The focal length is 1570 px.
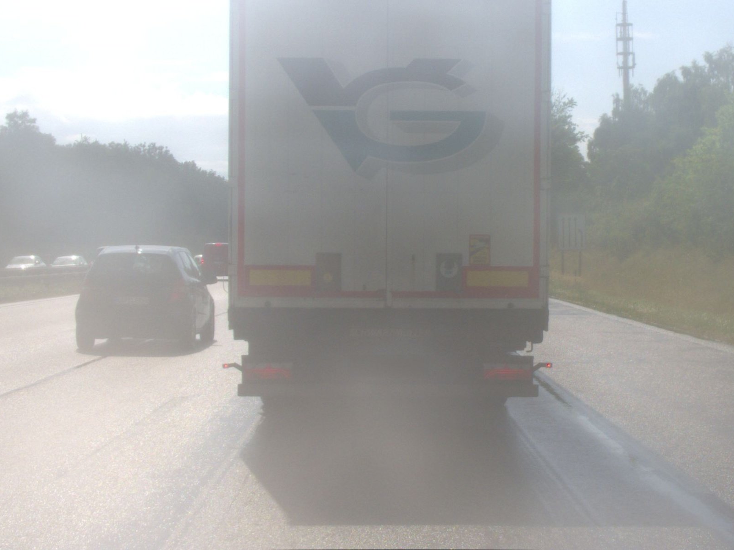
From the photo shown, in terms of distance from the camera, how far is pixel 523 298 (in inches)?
480

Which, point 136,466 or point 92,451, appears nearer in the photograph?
point 136,466

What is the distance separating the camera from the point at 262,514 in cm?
896

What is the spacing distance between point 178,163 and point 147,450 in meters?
2.19

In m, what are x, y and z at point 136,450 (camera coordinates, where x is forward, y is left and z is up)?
(11.95, 1.74, -1.32)

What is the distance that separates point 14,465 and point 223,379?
1820 mm

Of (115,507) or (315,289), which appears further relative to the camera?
(315,289)

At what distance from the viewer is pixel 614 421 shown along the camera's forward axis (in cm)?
1402

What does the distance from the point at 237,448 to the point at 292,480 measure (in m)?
1.88

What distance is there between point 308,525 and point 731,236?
202ft

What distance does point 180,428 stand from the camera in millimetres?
13013

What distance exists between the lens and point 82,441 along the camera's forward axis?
477 inches

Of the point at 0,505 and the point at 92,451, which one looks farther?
the point at 92,451

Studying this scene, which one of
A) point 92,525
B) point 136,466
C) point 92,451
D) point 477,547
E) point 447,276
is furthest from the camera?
point 447,276

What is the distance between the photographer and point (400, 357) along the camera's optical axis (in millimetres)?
15061

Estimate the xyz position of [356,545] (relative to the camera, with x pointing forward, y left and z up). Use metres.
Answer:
(8.15, 0.06, -1.39)

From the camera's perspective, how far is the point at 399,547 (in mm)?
8168

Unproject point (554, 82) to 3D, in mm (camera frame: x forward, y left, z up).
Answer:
(12178, -1454, 1488)

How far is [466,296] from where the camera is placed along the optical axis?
12240 millimetres

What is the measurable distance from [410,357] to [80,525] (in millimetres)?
6838

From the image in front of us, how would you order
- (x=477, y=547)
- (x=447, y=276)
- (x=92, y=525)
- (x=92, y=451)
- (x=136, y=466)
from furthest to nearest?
1. (x=447, y=276)
2. (x=92, y=451)
3. (x=136, y=466)
4. (x=92, y=525)
5. (x=477, y=547)

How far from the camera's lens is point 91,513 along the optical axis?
9.11 metres

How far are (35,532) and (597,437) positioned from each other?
5.67 meters
